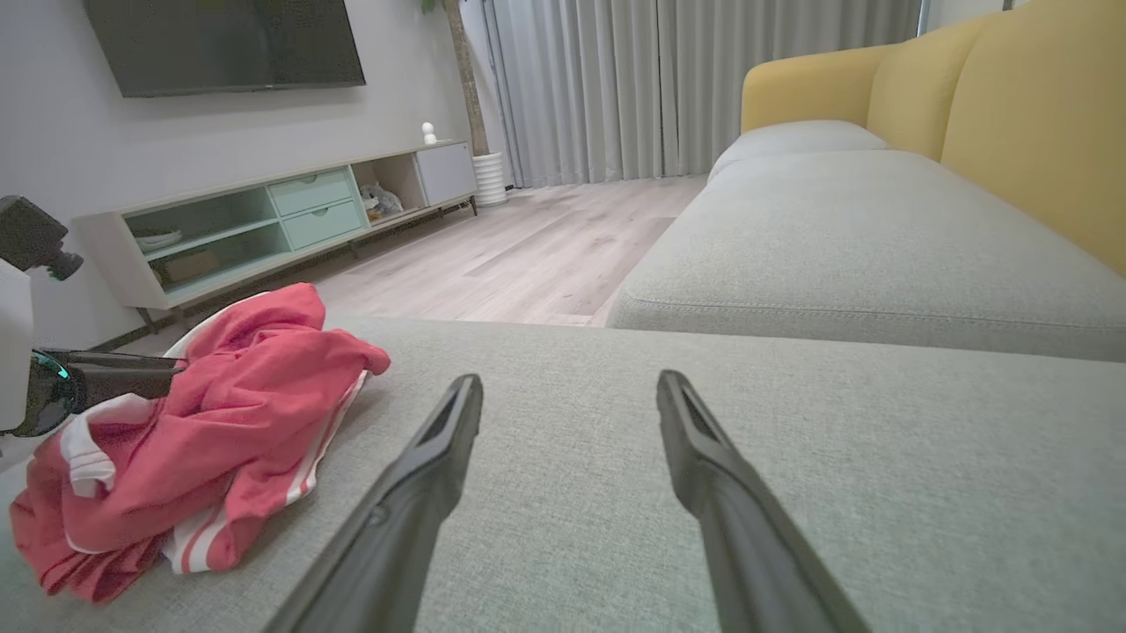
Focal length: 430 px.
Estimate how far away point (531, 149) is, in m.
3.627
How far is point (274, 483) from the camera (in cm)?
22.3
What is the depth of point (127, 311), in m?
1.681
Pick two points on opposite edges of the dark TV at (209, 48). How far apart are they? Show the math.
Physical span ≈ 112.1 cm
Edges: (102, 48), (354, 48)
Span in the image = 354 - 102 = 252 px
